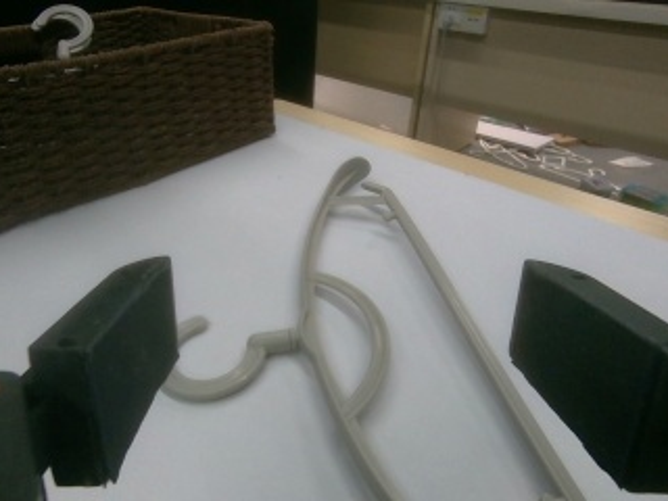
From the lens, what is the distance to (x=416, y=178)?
462 mm

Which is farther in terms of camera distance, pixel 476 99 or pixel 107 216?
pixel 476 99

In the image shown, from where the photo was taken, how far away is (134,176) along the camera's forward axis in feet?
1.36

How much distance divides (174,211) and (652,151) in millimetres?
1518

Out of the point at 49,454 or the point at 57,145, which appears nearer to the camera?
the point at 49,454

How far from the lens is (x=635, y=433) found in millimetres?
70

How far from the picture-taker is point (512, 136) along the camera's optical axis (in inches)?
93.14

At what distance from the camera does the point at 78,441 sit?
0.210 ft

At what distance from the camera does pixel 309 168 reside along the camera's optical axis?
47.1cm

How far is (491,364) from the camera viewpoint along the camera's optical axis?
25.6cm

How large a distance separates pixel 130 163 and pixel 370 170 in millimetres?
226

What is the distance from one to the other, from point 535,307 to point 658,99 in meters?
1.60

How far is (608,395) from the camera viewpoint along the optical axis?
0.08 m

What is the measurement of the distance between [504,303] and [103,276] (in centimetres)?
27.6

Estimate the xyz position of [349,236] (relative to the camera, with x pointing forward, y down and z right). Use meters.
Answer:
(0.367, -0.011, 0.012)

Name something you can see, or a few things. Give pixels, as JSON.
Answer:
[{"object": "hanger", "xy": [351, 335]}]

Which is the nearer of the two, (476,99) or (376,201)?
(376,201)

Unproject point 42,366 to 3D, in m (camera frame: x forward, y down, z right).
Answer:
(0.061, 0.017, -0.042)
